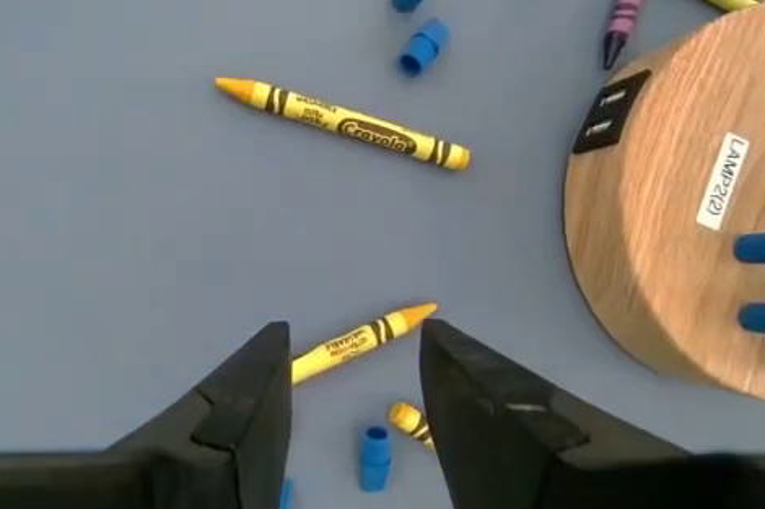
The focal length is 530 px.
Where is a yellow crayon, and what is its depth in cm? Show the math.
Location: (271, 98)
Opposite edges: (215, 81), (468, 161)
Span in pixels = √((468 - 215)² + (161 - 81)²) = 265 px
Physical span ≈ 9.3 cm
Depth = focal length · physical span / span in pixels = 530 · 9.3 / 265 = 18.6 cm
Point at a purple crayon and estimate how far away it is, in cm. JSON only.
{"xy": [619, 21], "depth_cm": 20.0}
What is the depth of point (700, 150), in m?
0.175
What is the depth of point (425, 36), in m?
0.186
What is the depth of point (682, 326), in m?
0.174
